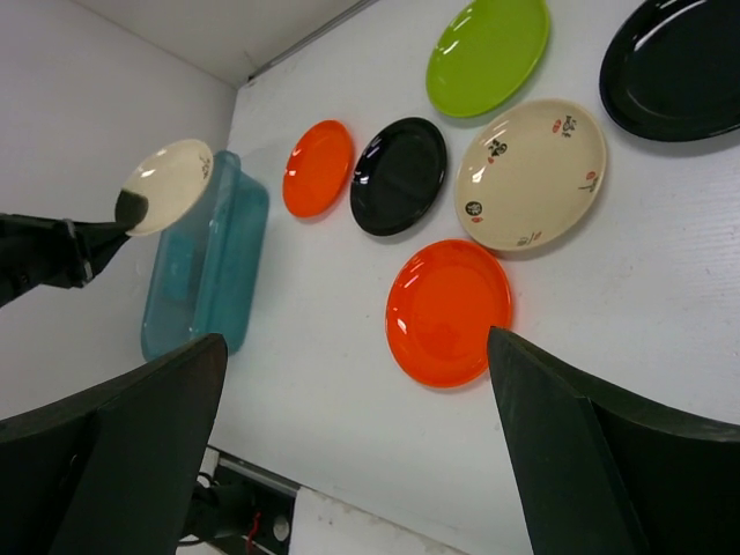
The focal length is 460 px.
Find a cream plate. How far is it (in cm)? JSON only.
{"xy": [530, 174], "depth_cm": 44.2}
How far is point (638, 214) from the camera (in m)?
0.367
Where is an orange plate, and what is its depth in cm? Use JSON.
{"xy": [448, 297], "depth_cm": 47.2}
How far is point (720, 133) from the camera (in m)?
0.333
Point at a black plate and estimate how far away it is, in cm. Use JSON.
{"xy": [401, 167], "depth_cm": 55.7}
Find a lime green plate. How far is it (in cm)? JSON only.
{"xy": [491, 45], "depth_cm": 50.1}
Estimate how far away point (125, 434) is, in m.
0.089
